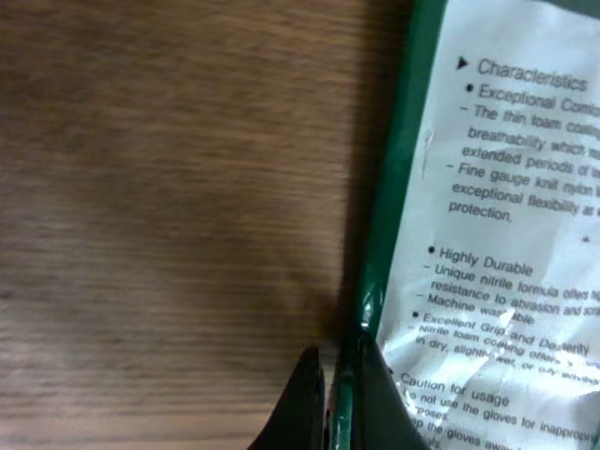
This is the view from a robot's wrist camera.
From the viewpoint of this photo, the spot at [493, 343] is 9.3cm away.
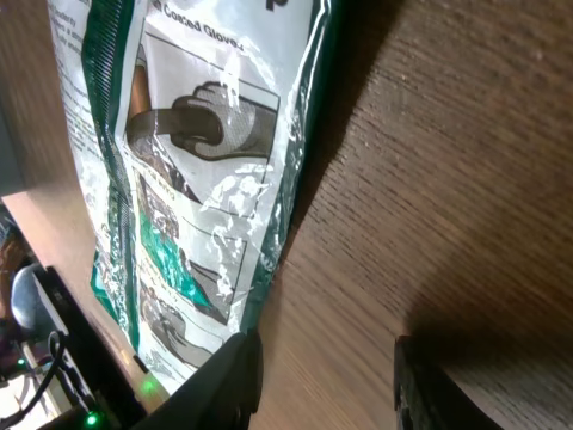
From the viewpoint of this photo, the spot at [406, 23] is 6.9cm away.
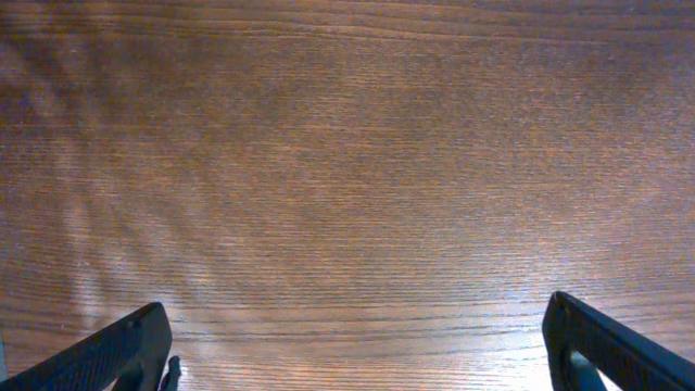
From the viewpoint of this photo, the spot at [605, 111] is 18.1cm away.
